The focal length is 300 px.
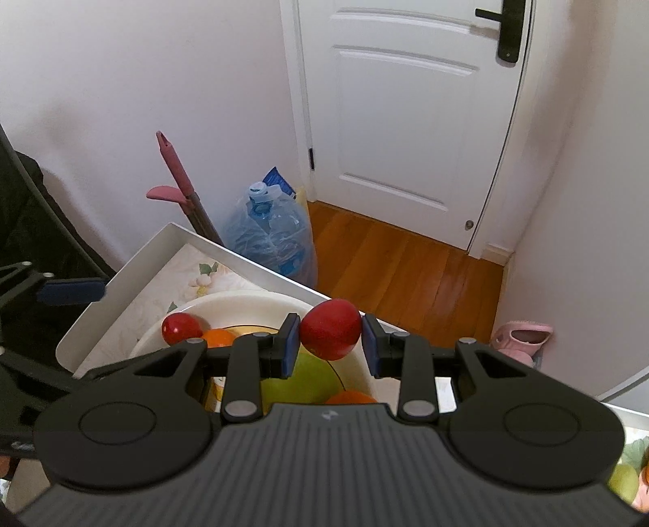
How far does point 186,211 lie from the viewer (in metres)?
0.47

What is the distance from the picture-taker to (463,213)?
3.631 feet

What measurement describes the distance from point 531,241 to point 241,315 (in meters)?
1.00

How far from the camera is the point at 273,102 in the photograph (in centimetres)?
102.6

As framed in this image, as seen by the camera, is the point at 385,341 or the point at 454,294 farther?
the point at 454,294

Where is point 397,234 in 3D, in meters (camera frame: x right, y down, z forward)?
(0.306, -0.066, 1.316)

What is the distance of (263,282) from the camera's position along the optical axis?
0.25m

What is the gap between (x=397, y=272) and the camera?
1.19 metres

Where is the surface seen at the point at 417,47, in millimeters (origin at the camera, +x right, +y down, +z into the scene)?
(271, -614, 746)

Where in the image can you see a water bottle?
[268, 238]

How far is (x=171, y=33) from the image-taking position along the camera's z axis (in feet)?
1.78

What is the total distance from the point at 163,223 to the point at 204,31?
0.57 metres

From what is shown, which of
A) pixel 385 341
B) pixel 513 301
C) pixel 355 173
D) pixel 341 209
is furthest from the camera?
pixel 341 209

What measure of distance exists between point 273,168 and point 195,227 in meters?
0.74

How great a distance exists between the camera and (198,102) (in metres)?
0.73

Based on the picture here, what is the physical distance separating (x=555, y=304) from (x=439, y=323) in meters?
0.54

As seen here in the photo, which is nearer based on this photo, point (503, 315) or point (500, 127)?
point (500, 127)

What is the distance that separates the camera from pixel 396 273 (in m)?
1.19
